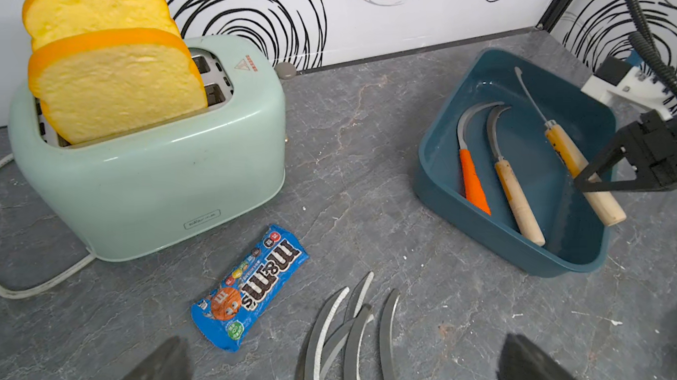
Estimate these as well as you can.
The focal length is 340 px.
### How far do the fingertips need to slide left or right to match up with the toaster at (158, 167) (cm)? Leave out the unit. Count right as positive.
-15.6

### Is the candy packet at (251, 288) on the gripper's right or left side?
left

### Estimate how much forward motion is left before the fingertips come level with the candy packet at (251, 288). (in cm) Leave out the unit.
20.1

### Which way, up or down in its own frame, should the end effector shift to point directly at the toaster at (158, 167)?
down

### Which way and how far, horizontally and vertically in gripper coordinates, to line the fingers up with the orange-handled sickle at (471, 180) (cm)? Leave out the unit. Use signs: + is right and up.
(+18.6, -16.0)

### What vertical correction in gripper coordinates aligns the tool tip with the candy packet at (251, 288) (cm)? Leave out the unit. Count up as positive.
-19.3

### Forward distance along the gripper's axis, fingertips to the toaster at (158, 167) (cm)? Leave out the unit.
18.7

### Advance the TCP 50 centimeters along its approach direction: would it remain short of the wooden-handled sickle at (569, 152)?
no

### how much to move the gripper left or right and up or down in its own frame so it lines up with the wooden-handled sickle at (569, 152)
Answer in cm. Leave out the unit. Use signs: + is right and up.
(+27.9, -9.4)

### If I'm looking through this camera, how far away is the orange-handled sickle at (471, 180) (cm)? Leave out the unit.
48.9

